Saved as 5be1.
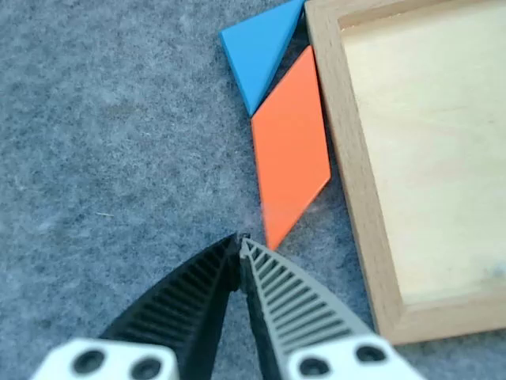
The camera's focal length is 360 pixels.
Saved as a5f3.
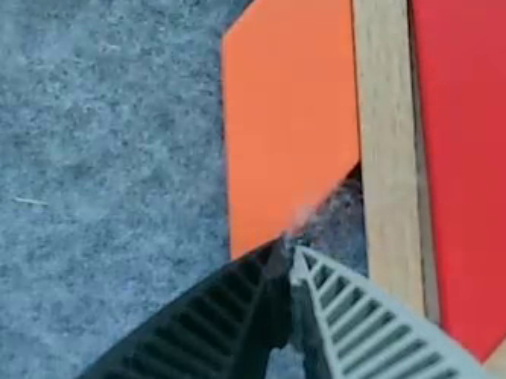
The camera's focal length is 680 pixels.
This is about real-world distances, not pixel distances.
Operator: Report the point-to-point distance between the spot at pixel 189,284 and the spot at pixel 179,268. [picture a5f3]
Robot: 0.3 cm
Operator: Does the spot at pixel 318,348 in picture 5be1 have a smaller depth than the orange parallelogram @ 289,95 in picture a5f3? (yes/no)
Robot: yes
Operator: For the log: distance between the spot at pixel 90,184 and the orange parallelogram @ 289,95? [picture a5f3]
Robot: 4.5 cm
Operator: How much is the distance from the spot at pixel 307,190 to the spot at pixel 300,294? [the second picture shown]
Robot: 2.1 cm
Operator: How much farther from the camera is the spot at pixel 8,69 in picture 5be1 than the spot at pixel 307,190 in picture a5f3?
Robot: 2.3 cm
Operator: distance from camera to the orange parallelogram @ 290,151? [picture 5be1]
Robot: 12.3 cm
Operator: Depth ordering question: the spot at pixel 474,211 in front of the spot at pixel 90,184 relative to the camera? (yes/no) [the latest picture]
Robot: yes
